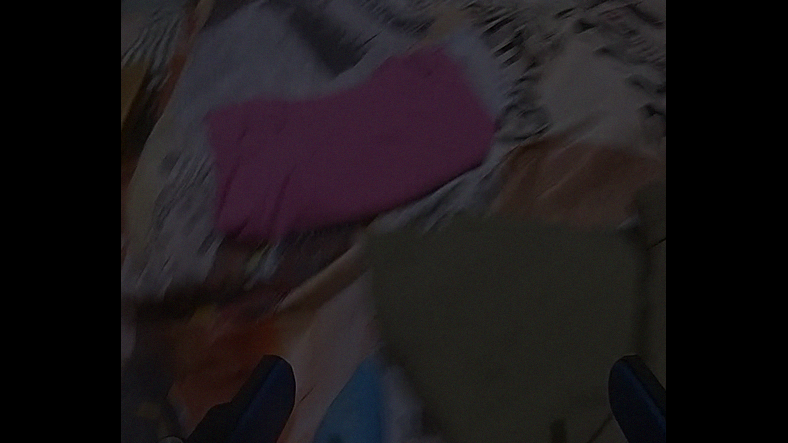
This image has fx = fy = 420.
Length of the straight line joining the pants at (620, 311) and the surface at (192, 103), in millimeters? 454 mm
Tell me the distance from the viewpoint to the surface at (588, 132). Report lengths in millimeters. 287 mm
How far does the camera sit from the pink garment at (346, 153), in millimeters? 357 mm
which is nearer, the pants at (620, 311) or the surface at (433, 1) The pants at (620, 311)
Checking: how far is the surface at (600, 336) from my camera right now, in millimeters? 166 mm
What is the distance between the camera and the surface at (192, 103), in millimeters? 425 mm
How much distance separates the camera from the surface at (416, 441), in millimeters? 187 mm
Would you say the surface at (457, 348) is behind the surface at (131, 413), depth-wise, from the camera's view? No
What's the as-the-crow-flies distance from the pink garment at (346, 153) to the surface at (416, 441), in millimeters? 242 mm
